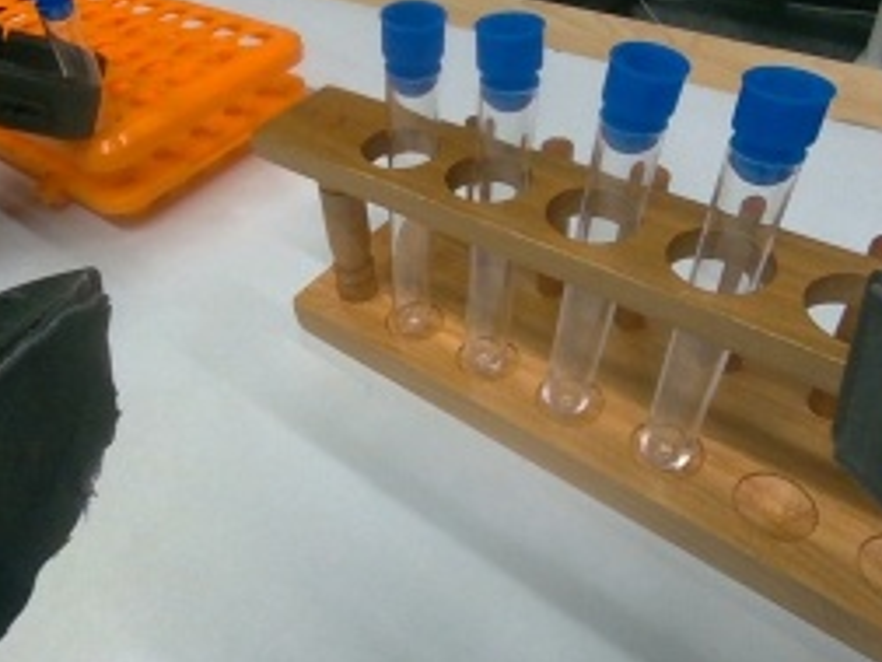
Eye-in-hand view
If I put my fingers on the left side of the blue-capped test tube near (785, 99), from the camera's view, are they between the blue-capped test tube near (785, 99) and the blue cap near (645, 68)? yes
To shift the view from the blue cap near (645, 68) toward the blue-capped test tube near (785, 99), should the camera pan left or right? right
